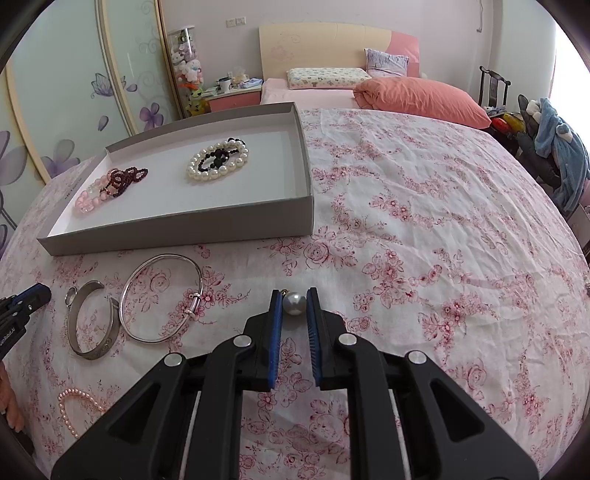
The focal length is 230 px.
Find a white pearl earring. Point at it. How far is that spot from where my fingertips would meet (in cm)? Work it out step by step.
Where the fingertips would meet: at (296, 302), depth ≈ 12.9 cm
White pearl earring: at (295, 303), depth ≈ 11.9 cm
Forward = object depth − fingertip depth = 11.9 − 12.9 = -1.0 cm
Right of the fingertips ≈ -0.1 cm
Down from the fingertips ≈ -0.2 cm
Straight-line distance = √(forward² + right² + down²) = √((-1.0)² + (-0.1)² + (-0.2)²) = 1.0 cm
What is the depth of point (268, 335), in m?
0.08
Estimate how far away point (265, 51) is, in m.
1.46
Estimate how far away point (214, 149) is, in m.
0.24
